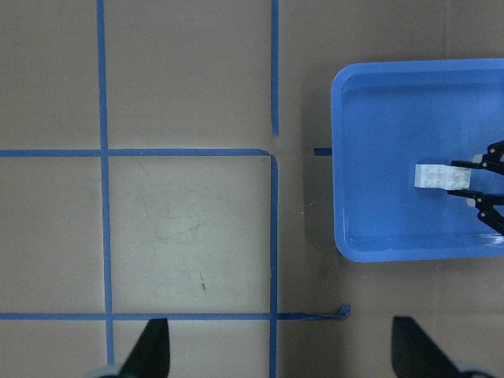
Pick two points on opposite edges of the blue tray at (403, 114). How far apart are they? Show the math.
Physical size ≈ 26.5 cm
Edges: (417, 61), (421, 259)
Apparent size = √((421 - 417)² + (259 - 61)²) = 198 px
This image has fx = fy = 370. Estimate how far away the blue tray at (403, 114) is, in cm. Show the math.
Depth = focal length × physical size / apparent size = 370 × 26.5 / 198 = 49.5 cm
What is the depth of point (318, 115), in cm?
51.7
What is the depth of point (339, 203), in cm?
49.2
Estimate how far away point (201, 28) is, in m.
0.51
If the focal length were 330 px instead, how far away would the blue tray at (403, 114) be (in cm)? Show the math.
Depth = focal length × physical size / apparent size = 330 × 26.5 / 198 = 44.2 cm
